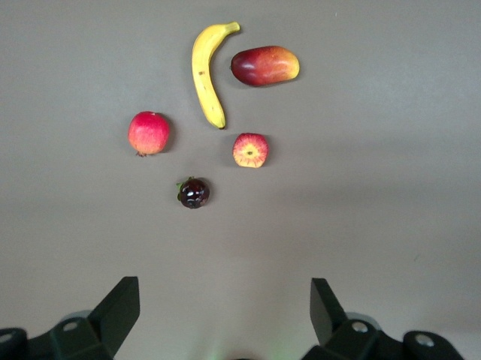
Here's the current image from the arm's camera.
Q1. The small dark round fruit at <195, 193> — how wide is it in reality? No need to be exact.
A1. 0.06 m

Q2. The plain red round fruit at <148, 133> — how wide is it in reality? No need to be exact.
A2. 0.08 m

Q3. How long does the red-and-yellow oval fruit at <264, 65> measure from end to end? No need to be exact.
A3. 0.12 m

